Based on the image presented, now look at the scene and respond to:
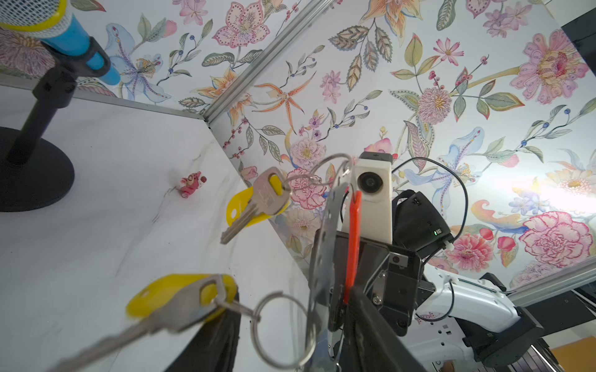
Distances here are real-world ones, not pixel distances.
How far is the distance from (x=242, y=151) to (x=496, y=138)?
80.8 centimetres

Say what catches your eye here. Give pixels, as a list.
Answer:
- red sleeve [353, 238]

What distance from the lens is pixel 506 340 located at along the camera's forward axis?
337mm

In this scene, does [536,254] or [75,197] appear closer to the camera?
[75,197]

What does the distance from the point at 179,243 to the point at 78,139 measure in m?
0.240

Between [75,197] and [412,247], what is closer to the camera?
[412,247]

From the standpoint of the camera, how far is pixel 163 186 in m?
0.449

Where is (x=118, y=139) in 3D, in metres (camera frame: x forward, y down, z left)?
(0.422, -0.078, 0.356)

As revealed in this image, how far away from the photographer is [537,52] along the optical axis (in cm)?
55.2

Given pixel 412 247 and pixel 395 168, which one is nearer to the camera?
pixel 412 247

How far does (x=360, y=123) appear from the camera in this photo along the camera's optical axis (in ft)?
2.253

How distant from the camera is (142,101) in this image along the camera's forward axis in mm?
565

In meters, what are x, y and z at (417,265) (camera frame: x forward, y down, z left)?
(0.197, 0.075, -0.116)

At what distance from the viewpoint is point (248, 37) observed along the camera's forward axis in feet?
2.034

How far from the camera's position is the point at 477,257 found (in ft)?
2.137

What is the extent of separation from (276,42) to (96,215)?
658 mm

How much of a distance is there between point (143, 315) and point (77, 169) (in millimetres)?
390

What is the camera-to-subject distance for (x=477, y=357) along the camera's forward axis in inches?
14.28
